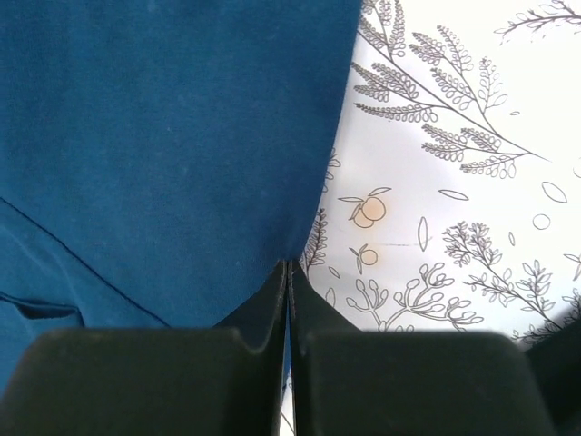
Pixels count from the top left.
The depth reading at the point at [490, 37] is 115 millimeters.
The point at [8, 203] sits 162 millimeters from the camera.
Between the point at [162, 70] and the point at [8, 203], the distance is 99 millimeters.
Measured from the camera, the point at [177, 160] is 145 millimeters away.
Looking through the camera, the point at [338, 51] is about 122 millimeters away.
